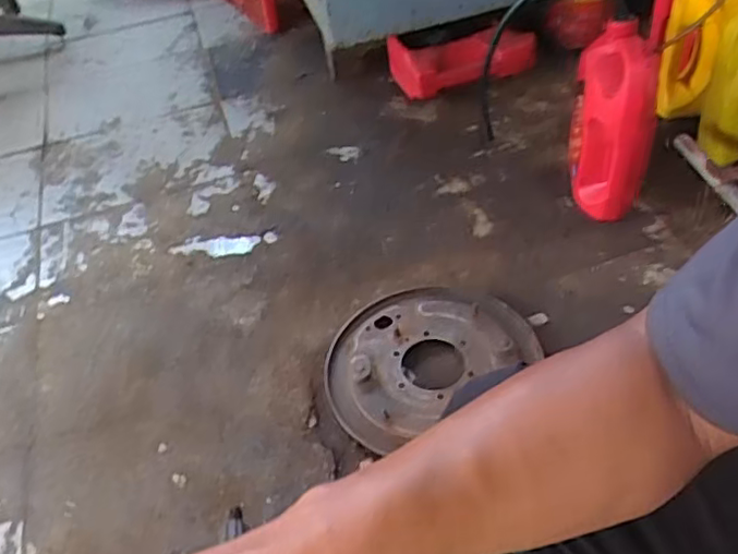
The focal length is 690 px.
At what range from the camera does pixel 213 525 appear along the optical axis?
853 mm

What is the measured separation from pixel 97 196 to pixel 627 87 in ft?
3.24

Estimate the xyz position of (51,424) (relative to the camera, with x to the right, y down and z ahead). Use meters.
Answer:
(-0.453, 0.211, 0.981)

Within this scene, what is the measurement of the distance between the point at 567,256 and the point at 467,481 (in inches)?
29.52

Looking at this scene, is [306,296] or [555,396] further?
[306,296]

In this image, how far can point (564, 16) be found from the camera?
1153 mm

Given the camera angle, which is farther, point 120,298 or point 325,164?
point 325,164

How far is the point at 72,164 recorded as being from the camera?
55.95 inches

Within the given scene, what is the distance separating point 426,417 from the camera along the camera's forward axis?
0.88 meters

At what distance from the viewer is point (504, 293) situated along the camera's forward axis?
3.274 ft

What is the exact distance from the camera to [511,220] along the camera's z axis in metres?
1.09

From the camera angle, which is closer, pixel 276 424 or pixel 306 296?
pixel 276 424

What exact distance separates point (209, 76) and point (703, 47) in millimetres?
993

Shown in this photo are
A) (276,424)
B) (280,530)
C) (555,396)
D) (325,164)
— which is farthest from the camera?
(325,164)

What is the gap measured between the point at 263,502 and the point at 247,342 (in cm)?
26.6

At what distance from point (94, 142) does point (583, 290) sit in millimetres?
1062

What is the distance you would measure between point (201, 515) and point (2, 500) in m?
0.28

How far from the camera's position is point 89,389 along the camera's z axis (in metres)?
1.01

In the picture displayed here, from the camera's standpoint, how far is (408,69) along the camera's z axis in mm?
1238

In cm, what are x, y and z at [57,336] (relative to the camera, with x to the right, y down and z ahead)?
(-50.4, 9.6, 111.0)

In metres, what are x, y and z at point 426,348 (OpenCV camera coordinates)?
(0.081, 0.100, 0.961)

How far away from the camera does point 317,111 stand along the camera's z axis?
1370 millimetres

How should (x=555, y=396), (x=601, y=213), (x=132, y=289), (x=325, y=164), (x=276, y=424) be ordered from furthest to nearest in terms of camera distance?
(x=325, y=164), (x=132, y=289), (x=601, y=213), (x=276, y=424), (x=555, y=396)
